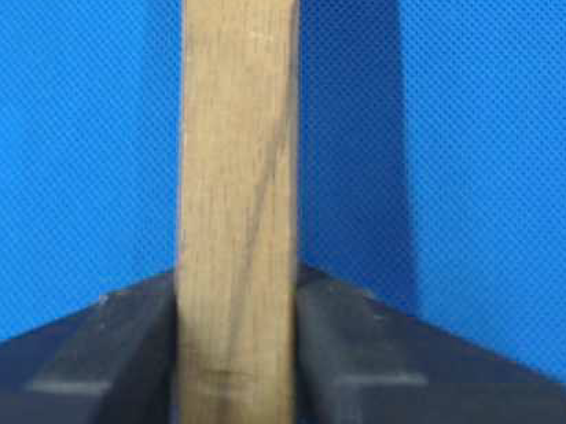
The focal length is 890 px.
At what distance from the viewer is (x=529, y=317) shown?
6.41 inches

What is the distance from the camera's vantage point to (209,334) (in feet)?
0.417

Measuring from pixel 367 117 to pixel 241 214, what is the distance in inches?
1.99

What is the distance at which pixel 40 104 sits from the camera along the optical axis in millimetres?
176

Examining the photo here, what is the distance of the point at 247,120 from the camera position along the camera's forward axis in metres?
0.131

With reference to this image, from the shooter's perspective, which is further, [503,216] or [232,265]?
[503,216]

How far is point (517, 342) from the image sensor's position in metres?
0.162

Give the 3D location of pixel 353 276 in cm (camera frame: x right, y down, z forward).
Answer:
(1.3, 1.2, 16.6)

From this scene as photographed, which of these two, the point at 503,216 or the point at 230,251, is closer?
the point at 230,251

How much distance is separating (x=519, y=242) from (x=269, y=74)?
62 mm

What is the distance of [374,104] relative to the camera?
171 millimetres

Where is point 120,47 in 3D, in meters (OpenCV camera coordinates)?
(-0.032, -0.033, 0.178)

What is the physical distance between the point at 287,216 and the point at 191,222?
1.4cm

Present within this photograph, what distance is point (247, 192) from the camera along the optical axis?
0.425 feet

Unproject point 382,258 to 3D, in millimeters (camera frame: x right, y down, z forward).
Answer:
(18, 9, 165)

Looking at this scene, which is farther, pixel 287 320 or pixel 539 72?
pixel 539 72

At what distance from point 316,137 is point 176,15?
1.49 inches

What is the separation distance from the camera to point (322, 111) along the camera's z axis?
17.1 centimetres

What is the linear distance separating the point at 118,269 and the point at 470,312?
66 millimetres

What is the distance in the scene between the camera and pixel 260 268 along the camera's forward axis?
0.128 metres

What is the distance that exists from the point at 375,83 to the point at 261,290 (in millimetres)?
61
